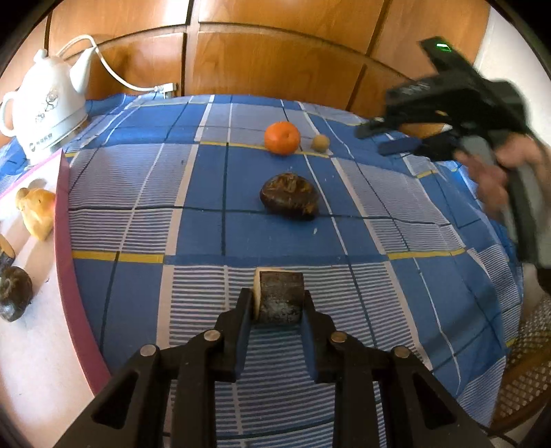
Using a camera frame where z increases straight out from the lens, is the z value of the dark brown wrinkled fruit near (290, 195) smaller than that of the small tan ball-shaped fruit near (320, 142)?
Yes.
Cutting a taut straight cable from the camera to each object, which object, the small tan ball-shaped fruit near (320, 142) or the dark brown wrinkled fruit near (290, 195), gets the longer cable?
The small tan ball-shaped fruit.
